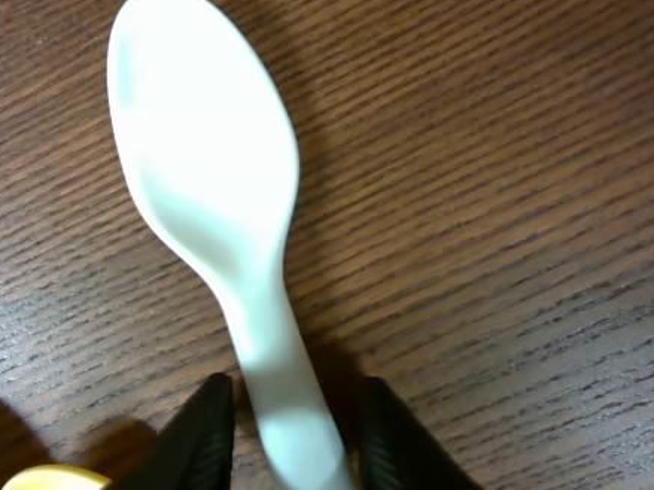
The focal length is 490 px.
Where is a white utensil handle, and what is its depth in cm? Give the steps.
Location: (304, 450)
Opposite edges: (252, 402), (315, 380)
Span in pixels = √((315 - 252)² + (402 - 380)²) = 67 px
Actual span ≈ 1.3 cm
Depth = focal length · actual span / span in pixels = 490 · 1.3 / 67 = 9.5 cm
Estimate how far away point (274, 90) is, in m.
0.096
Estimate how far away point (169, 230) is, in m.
0.096
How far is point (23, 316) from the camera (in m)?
0.105
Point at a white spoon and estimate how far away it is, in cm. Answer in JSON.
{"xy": [204, 139], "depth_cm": 9.7}
